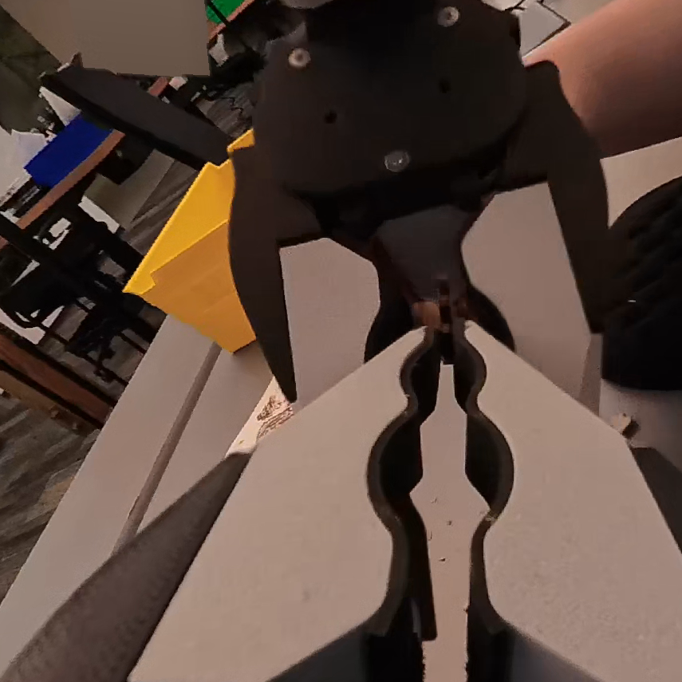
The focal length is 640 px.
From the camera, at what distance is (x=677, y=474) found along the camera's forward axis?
0.271 ft

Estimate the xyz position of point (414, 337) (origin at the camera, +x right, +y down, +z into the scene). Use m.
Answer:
(0.016, 0.000, 0.125)

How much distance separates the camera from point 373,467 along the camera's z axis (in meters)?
0.09

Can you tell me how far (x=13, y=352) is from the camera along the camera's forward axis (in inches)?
97.68

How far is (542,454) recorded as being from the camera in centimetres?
9.0

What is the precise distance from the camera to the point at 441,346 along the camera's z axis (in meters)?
0.14

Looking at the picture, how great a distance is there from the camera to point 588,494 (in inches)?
3.22

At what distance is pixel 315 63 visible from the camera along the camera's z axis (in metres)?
0.18

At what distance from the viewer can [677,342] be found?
238 millimetres

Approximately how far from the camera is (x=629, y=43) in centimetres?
27.0
